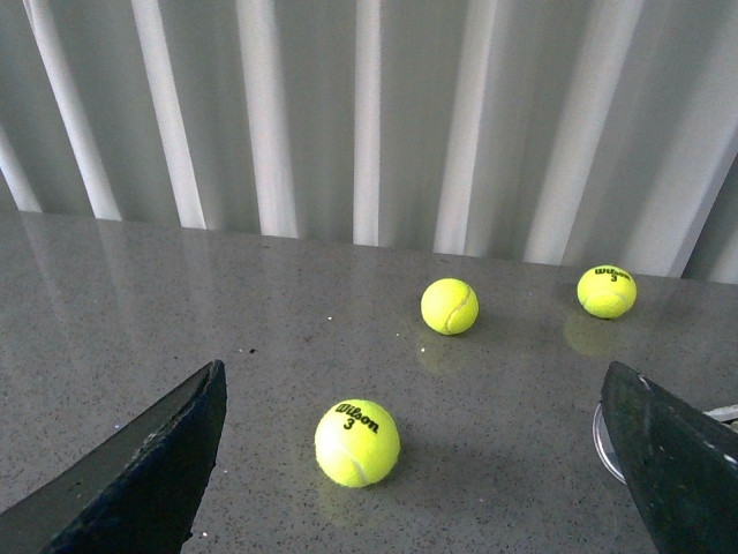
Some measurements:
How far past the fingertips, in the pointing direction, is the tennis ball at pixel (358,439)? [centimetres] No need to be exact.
16
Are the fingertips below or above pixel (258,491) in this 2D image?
above
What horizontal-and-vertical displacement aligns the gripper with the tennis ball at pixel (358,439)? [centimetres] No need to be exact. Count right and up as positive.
[-2, -20]
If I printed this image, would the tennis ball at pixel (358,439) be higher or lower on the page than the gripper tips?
lower
